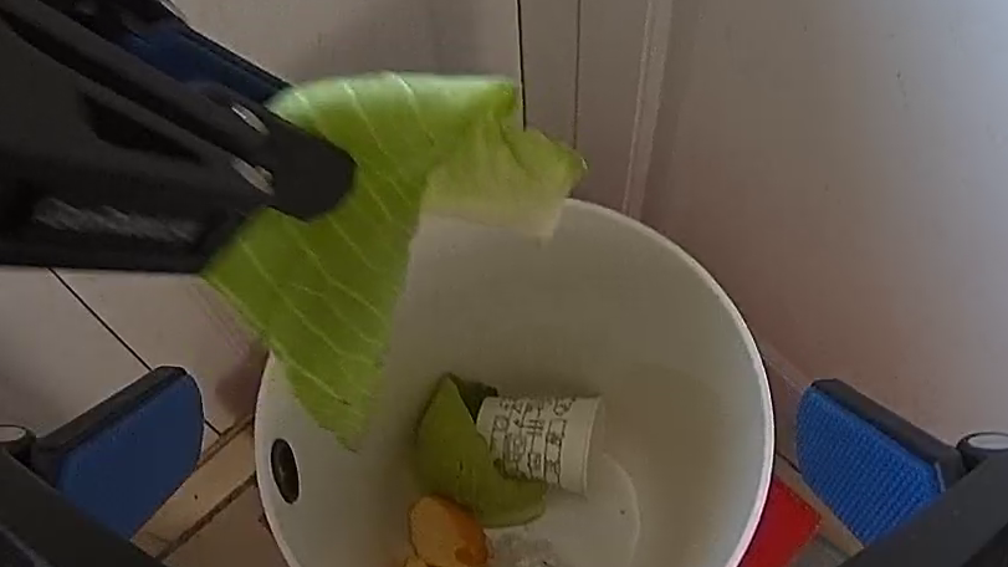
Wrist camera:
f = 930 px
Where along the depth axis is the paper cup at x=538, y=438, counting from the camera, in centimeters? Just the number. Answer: 59.1
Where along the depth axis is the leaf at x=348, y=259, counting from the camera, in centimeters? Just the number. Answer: 21.6
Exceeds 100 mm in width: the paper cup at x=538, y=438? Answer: no
